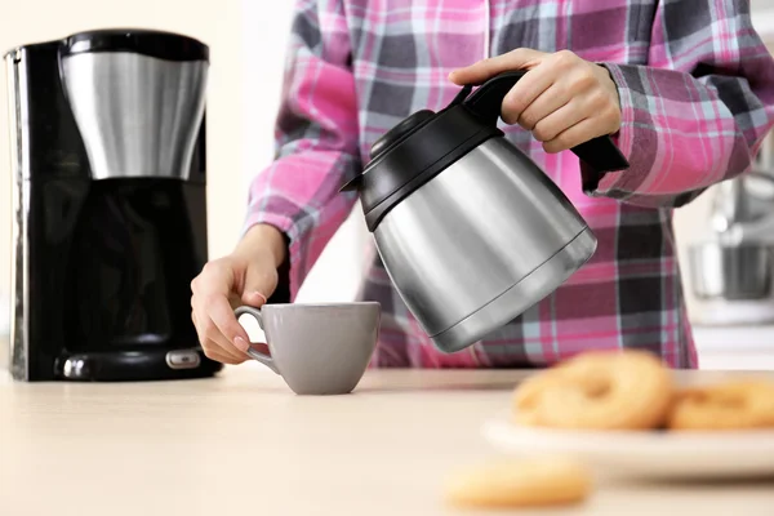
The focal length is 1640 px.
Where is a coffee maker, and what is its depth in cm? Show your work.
Pixel: (109, 205)
Edges: (103, 381), (111, 30)
Apparent size = √((111 − 103)² + (381 − 30)²) = 351 px
Actual size ≈ 34.3 cm
Distance from the camera = focal length × actual size / apparent size = 1640 × 34.3 / 351 = 160.3 cm
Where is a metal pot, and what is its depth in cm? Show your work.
Pixel: (471, 217)
Edges: (448, 106), (497, 328)
Apparent size = √((497 − 448)² + (328 − 106)²) = 227 px
Actual size ≈ 17.2 cm
Distance from the camera = focal length × actual size / apparent size = 1640 × 17.2 / 227 = 124.3 cm
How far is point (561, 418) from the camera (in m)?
0.849
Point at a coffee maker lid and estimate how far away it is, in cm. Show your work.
Pixel: (137, 44)
Edges: (65, 39), (208, 48)
Apparent size = √((208 − 65)² + (48 − 39)²) = 143 px
Actual size ≈ 14.1 cm
Distance from the camera = focal length × actual size / apparent size = 1640 × 14.1 / 143 = 161.7 cm
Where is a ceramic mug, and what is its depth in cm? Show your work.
Pixel: (317, 343)
Edges: (236, 316), (374, 347)
Apparent size = √((374 − 236)² + (347 − 316)²) = 141 px
Actual size ≈ 11.3 cm
Distance from the camera = focal length × actual size / apparent size = 1640 × 11.3 / 141 = 131.4 cm
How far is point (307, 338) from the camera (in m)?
1.314
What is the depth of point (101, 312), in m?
1.603
